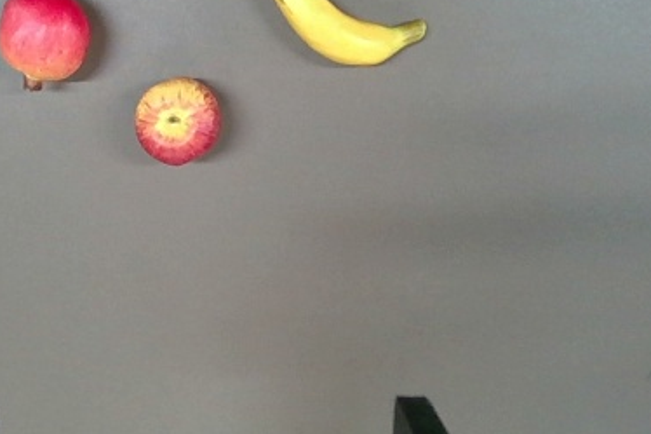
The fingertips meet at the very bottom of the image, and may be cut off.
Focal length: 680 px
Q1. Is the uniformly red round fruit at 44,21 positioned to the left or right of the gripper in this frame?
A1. left

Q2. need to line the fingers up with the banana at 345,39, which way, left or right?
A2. right

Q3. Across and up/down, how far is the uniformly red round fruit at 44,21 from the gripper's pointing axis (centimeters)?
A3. 14.5 centimeters left, 15.3 centimeters up

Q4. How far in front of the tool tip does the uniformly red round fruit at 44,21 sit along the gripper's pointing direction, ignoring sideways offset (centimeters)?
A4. 39.2 centimeters

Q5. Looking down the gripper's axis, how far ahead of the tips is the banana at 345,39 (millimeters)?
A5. 411 millimeters

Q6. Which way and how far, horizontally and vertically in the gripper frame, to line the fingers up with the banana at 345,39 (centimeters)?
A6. 10.0 centimeters right, 14.1 centimeters up

